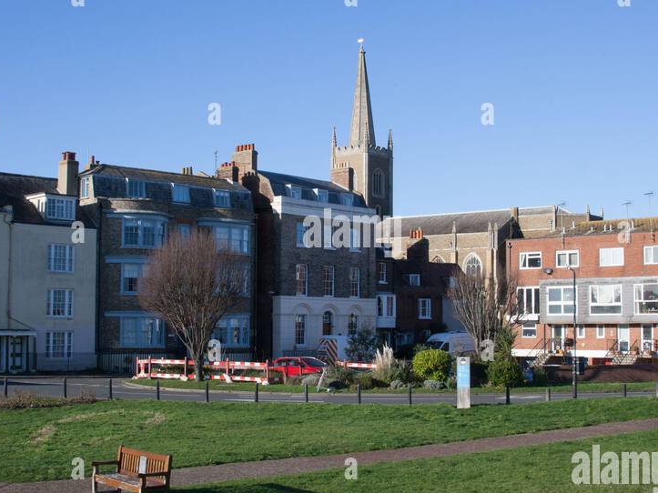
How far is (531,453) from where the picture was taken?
59.8 feet

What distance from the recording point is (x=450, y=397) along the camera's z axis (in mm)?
30957

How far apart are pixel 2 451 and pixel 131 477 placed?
6513 mm

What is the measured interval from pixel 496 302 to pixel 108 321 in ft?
70.6

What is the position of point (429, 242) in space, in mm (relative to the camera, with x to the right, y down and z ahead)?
(8866, -349, 78285)

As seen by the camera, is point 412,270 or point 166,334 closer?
point 166,334

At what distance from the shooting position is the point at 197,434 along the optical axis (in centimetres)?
2186

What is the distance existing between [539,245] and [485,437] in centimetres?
3769

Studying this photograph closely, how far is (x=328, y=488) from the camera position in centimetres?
1470

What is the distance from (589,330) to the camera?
54.6 metres

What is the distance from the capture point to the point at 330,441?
20.0 metres

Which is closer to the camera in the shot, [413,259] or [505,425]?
[505,425]

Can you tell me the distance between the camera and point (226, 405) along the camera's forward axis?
2782cm

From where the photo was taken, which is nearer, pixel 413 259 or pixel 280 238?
pixel 280 238

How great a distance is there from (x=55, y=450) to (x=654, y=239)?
41.4m

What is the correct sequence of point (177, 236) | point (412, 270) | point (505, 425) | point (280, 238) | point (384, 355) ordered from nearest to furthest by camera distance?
point (505, 425)
point (384, 355)
point (177, 236)
point (280, 238)
point (412, 270)

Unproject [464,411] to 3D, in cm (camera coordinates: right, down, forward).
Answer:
(390, 474, 2523)

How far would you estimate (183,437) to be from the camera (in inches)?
834

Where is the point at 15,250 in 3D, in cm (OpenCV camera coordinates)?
(-1659, 23, 4753)

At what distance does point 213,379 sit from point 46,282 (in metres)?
14.0

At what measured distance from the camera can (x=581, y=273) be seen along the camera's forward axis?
5471 cm

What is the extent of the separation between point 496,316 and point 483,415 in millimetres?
20198

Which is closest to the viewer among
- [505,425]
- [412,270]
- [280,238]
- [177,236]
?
[505,425]
